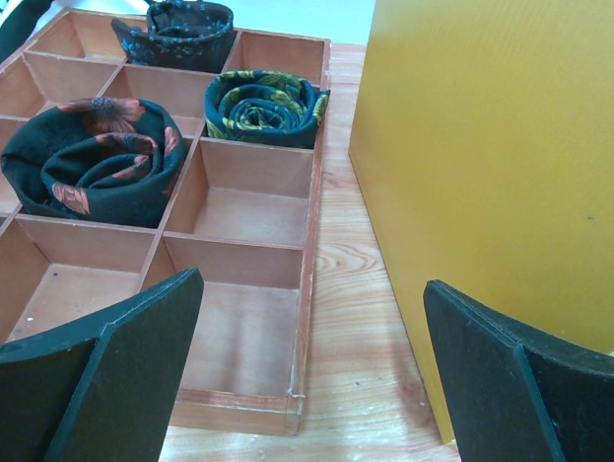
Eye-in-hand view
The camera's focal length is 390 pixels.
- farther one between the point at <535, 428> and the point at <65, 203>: point at <65, 203>
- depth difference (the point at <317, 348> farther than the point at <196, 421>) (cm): 4.2
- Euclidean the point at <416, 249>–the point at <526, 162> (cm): 9.7
